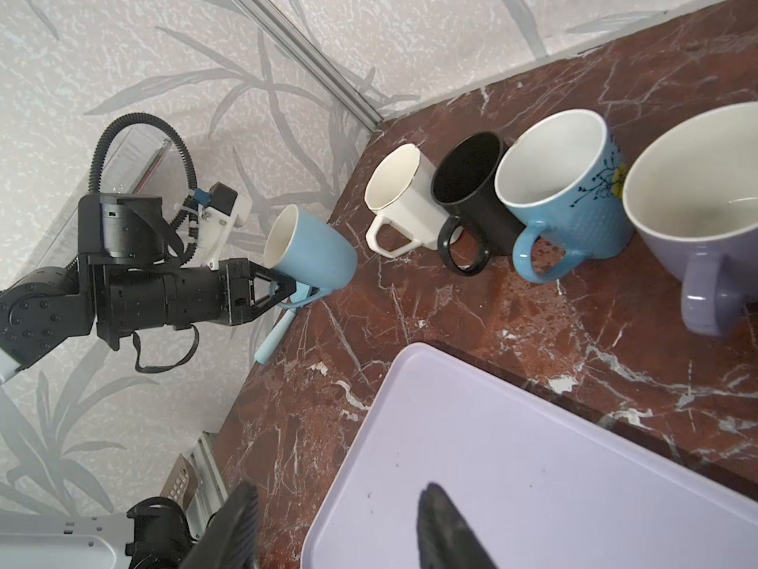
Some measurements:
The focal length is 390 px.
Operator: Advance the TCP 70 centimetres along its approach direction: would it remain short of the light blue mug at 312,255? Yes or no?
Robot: No
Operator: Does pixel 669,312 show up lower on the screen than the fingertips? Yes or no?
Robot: No
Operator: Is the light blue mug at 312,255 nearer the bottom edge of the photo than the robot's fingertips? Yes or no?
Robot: No
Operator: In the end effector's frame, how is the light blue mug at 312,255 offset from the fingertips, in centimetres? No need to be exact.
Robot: Left: 2 centimetres, then down: 10 centimetres, then forward: 37 centimetres
